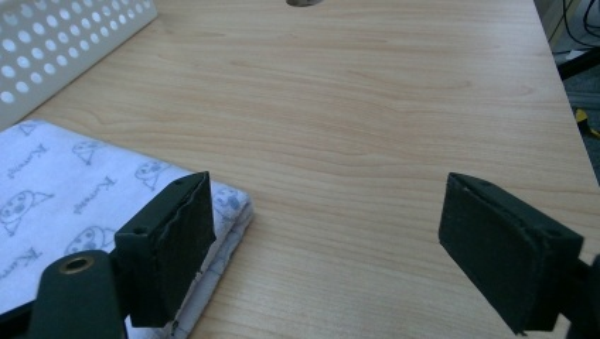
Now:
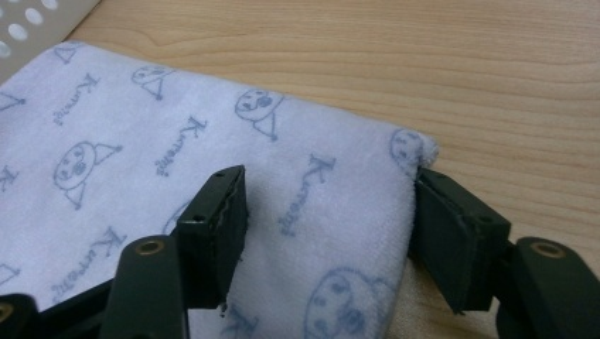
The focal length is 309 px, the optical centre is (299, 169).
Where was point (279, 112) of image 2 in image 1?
[161, 175]
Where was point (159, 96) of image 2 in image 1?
[88, 162]
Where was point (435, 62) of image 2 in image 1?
[280, 149]
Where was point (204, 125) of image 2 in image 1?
[114, 182]
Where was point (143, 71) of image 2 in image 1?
[82, 144]
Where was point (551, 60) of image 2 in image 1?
[344, 151]
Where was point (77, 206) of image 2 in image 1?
[11, 234]
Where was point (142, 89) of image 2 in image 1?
[77, 157]
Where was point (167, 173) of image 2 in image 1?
[81, 212]
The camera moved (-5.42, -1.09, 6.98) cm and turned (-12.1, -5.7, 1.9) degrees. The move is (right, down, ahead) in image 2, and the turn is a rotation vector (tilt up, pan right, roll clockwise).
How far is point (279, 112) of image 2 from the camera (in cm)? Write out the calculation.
In image 1: (161, 175)
Lens distortion: small
Without the rotation = (161, 175) rotated by (12.1, 5.7, -1.9) degrees = (194, 114)
Parallax in x = 194 - 279 = -85 px
Pixels from centre = 194 - 299 = -105 px
Depth = (focal length * move right - pixels from centre * move ahead) / parallax = (309 * (-5.42) - (-105) * 6.98) / (-85) = (-1674.78 - (-732.9)) / (-85) = -941.88 / (-85) = 11.1 cm
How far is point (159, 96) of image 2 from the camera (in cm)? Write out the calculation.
In image 1: (88, 162)
Lens distortion: small
Without the rotation = (88, 162) rotated by (12.1, 5.7, -1.9) degrees = (125, 104)
Parallax in x = 125 - 159 = -34 px
Pixels from centre = 125 - 299 = -174 px
Depth = (focal length * move right - pixels from centre * move ahead) / parallax = (309 * (-5.42) - (-174) * 6.98) / (-34) = (-1674.78 - (-1214.52)) / (-34) = -460.26 / (-34) = 13.5 cm
